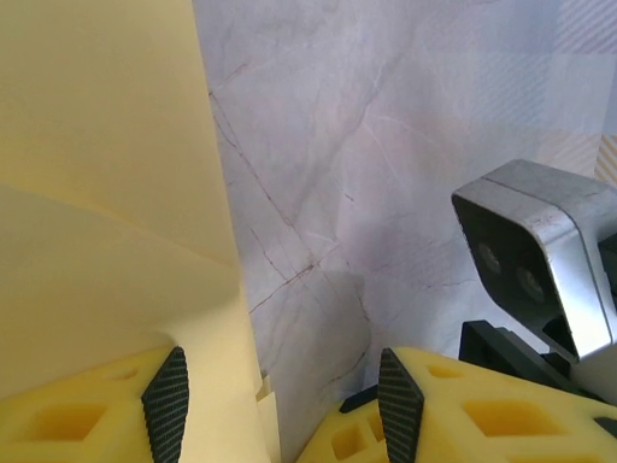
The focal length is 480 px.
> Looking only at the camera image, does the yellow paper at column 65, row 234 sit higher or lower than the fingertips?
higher
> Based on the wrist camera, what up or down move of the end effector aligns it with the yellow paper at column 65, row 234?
up 3.4 cm
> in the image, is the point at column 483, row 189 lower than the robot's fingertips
no
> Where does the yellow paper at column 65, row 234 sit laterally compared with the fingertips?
left 3.4 cm
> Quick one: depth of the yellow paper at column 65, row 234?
7.4 cm
